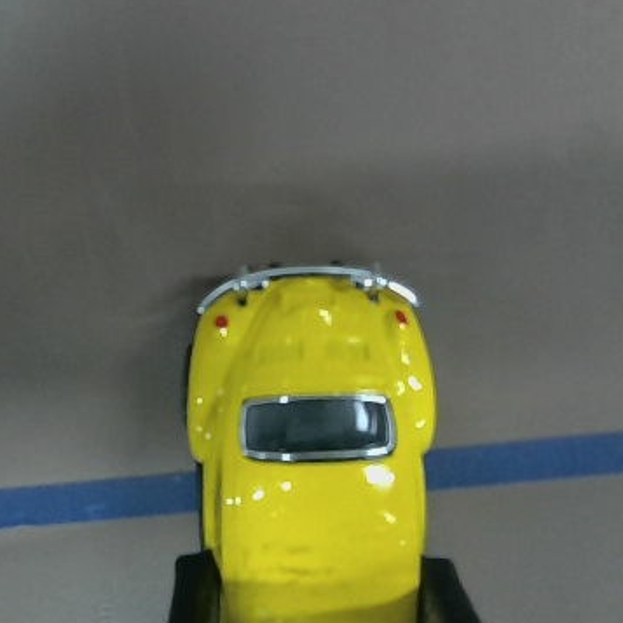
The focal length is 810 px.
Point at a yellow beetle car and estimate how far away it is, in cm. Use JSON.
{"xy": [311, 383], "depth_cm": 14.3}
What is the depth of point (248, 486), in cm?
14.1
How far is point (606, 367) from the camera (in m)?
0.17
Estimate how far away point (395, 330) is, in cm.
14.8
